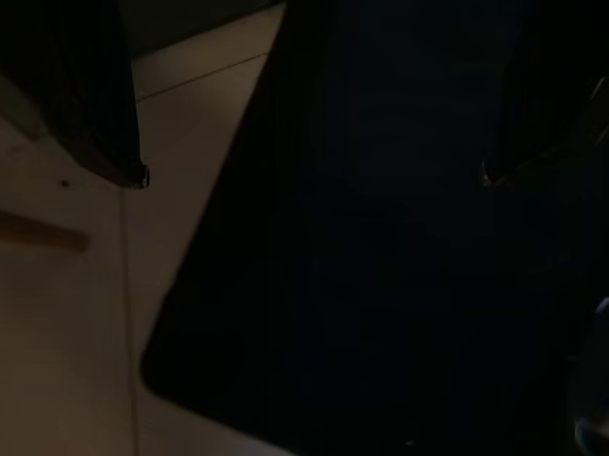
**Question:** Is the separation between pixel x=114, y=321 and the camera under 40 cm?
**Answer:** no

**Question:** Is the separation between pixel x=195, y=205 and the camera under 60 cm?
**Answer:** no

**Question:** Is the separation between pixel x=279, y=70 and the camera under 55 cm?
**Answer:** no

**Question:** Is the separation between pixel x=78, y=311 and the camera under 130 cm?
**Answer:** yes

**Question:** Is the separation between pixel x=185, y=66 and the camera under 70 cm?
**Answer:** no

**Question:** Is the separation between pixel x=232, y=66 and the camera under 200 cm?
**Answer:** yes

